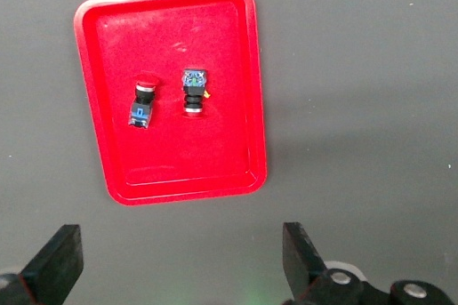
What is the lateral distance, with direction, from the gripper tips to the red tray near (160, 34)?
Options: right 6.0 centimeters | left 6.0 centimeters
left 6.0 centimeters

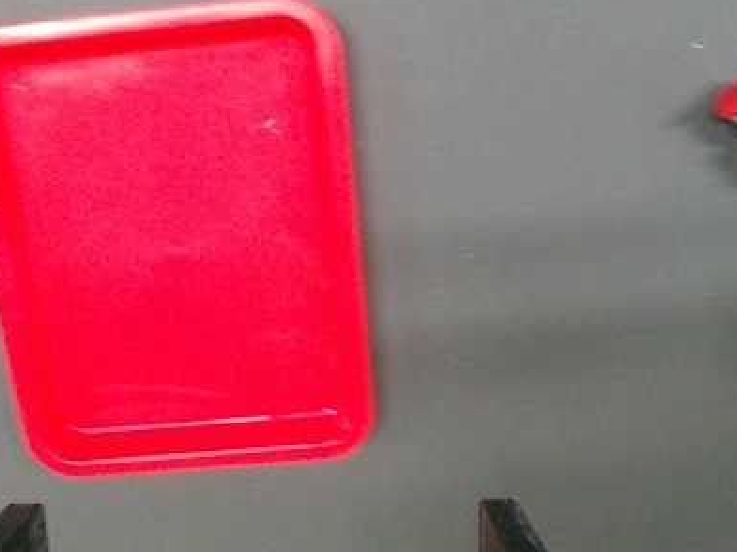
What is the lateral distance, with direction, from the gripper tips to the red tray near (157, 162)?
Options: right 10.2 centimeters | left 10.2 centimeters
left 10.2 centimeters

